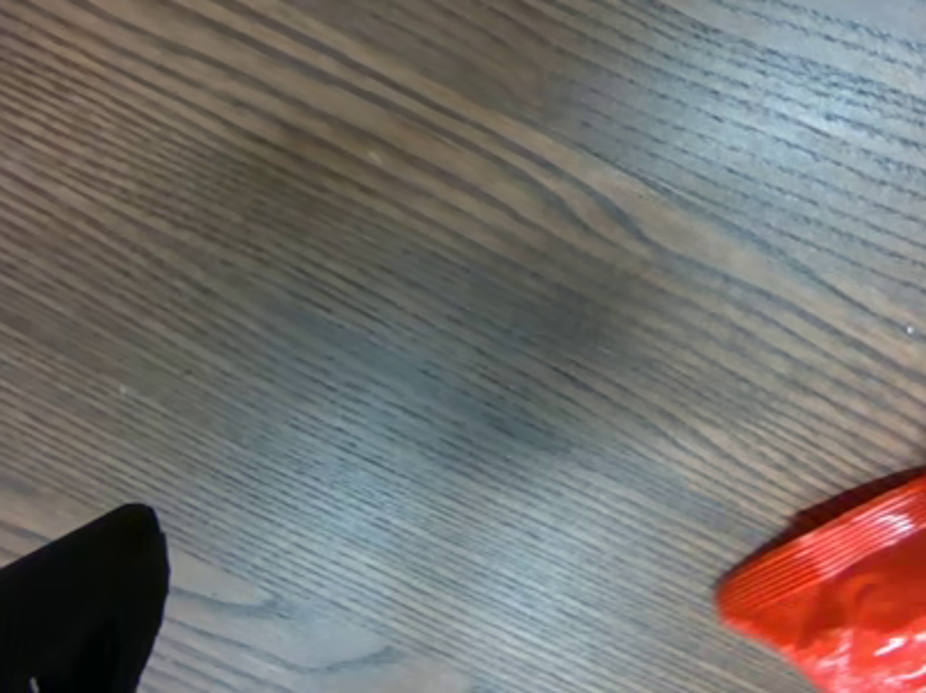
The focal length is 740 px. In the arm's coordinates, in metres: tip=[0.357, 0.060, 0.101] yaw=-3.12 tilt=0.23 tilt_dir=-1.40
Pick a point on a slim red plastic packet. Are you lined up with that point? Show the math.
Slim red plastic packet: at (833, 598)
Going straight down, the gripper lands at: (556, 318)
Error right in the image ≈ 0.083 m
Error up in the image ≈ -0.085 m
Image right, in the arm's axes = (cos(yaw), sin(yaw)) = (cos(-3.12), sin(-3.12)) = (-1.000, -0.022)
Image up, in the arm's axes = (-sin(yaw), cos(yaw)) = (0.022, -1.000)
Move = error right × image right + error up × image up = 0.083 × (-1.000, -0.022) + (-0.085) × (0.022, -1.000) = (-0.085, 0.083) m
Goal = tip + move = (0.357, 0.060) + (-0.085, 0.083) = (0.272, 0.143) m
Length of the move = √((-0.085)² + 0.083²) = 0.119 m
Lined up (within 0.02 m)? 0.119 ≥ 0.02, so no
